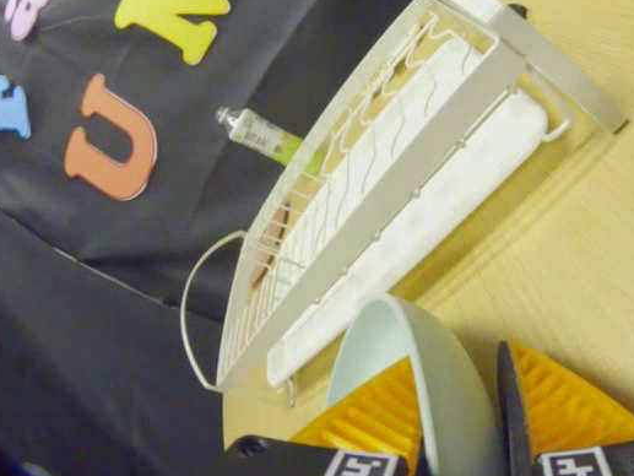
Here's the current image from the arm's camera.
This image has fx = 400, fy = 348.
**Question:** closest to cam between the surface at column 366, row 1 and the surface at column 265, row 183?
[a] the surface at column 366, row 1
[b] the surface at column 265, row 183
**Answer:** [a] the surface at column 366, row 1

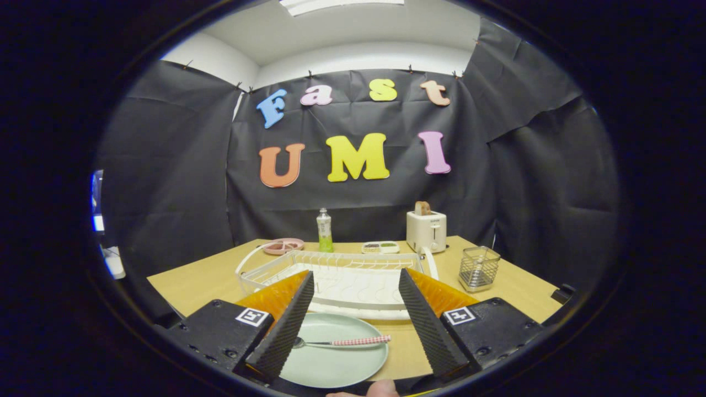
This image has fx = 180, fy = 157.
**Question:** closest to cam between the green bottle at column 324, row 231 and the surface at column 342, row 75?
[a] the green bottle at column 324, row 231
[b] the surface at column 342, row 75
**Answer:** [a] the green bottle at column 324, row 231

